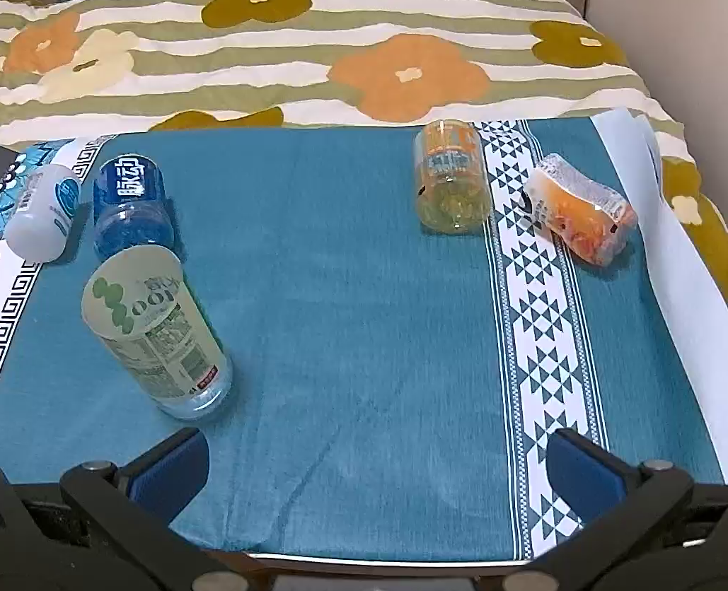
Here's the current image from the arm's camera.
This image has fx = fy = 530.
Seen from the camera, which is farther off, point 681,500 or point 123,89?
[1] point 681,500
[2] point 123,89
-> 2
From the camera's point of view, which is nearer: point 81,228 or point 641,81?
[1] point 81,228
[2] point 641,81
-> 1
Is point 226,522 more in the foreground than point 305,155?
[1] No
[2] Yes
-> 2
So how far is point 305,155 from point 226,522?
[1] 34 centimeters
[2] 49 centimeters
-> 1
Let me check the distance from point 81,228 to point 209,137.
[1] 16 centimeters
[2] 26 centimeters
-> 1
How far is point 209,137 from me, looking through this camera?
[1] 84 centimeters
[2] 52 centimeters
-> 2
